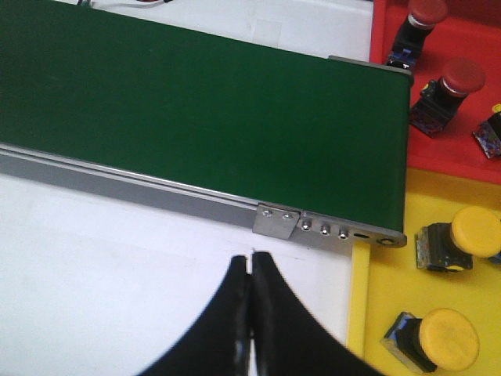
1. Find which of the yellow tray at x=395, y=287 and the yellow button at x=448, y=336 is closer to the robot's fingertips.
yellow button
2. In gripper terms, how much left/right and up/down until the tool tip points at the red button at x=428, y=12 in m? Number only. Use signs: + is right and down.
[0.168, -0.090]
3. Is the red button at x=428, y=12 beyond where the jaws end up after a 0.1m advance along their pointing direction?
Yep.
